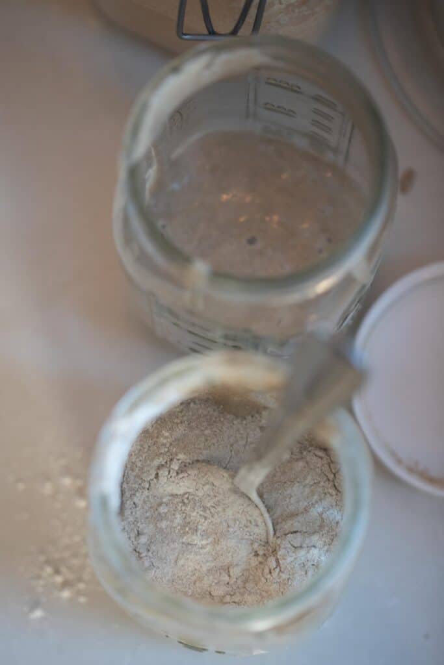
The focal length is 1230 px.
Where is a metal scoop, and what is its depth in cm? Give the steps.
Location: (301, 409)
Edges: (248, 495), (339, 345)
Size in the image = √((339 - 248)² + (495 - 345)²) = 175 px
Actual size ≈ 4.9 cm
Distance from the camera = focal length × actual size / size in the image = 1230 × 4.9 / 175 = 34.4 cm
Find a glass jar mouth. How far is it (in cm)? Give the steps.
Location: (116, 462)
Edges: (102, 430), (348, 569)
Size in the image = √((348 - 102)² + (569 - 430)²) = 283 px
Actual size ≈ 8.9 cm
Distance from the camera = focal length × actual size / size in the image = 1230 × 8.9 / 283 = 38.7 cm
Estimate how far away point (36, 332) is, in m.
0.49
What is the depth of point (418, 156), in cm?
50.7
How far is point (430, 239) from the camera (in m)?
0.50
